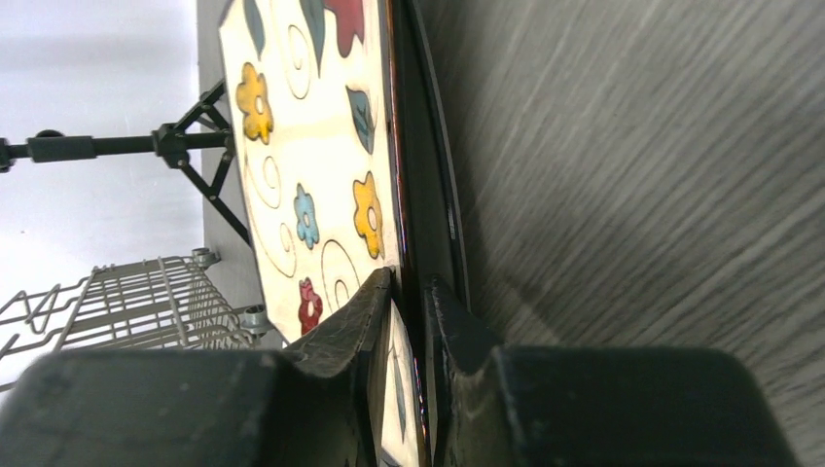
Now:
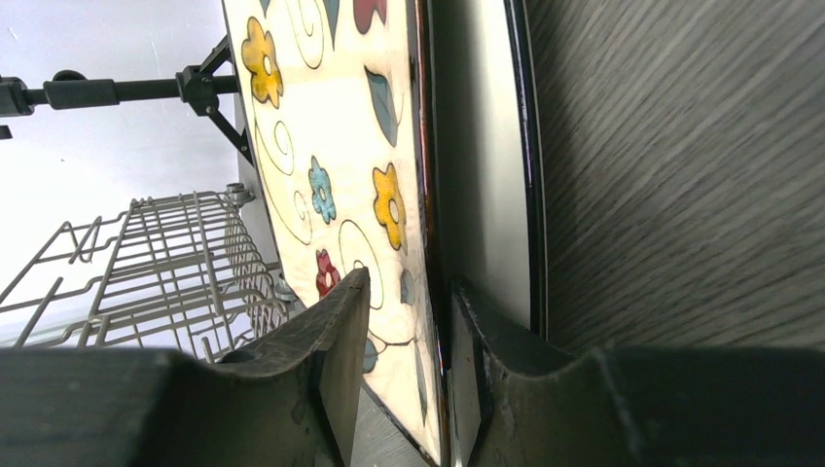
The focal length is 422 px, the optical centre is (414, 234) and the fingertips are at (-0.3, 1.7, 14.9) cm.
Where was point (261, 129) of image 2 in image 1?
[250, 167]
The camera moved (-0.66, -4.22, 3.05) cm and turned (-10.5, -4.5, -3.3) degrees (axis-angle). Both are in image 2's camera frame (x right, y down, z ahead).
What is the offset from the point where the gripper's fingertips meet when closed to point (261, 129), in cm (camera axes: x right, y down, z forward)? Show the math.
In image 1: (250, 167)
Lens distortion: small
With the camera's turn undone = (250, 167) rotated by (10.5, 4.5, 3.3) degrees = (287, 79)
Parallax in y = 79 - 129 = -50 px
Pixels from centre = 79 - 234 = -155 px
Depth = (focal length · move down - pixels from centre · move ahead) / parallax = (422 · (-4.22) - (-155) · 3.05) / (-50) = (-1780.84 - (-472.75)) / (-50) = -1308.09 / (-50) = 26.2 cm
Right of the camera = (x - centre x) · depth / focal length = (261 - 414) · 26.2 / 422 = -9.5 cm
Down from the camera = (y - centre y) · depth / focal length = (129 - 234) · 26.2 / 422 = -6.5 cm
From the fingertips = (right, down, depth) - fingertips = (-9.5, -6.5, 26.2) - (-0.3, 1.7, 14.9) = (-9.2, -8.2, 11.3) cm
Would the fingertips close on that exact spot? no
